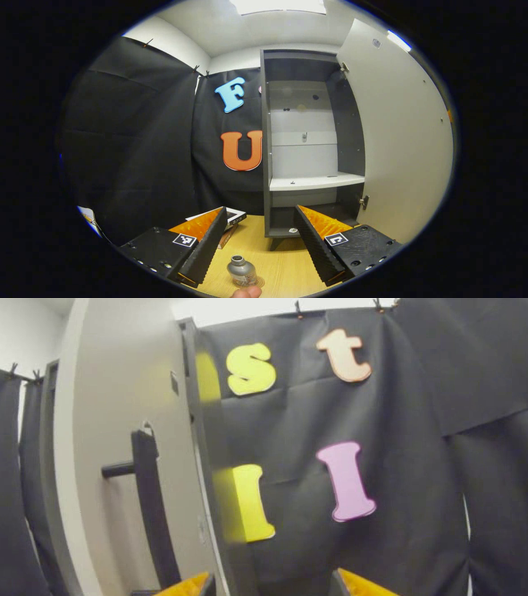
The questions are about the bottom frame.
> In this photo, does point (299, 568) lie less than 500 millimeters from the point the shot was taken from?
no
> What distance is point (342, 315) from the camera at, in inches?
41.1 inches
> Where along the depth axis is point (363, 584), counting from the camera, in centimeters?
11.8 centimeters
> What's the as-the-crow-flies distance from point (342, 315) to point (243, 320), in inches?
16.1 inches
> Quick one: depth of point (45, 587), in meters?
0.752 meters
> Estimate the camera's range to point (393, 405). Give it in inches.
36.5 inches
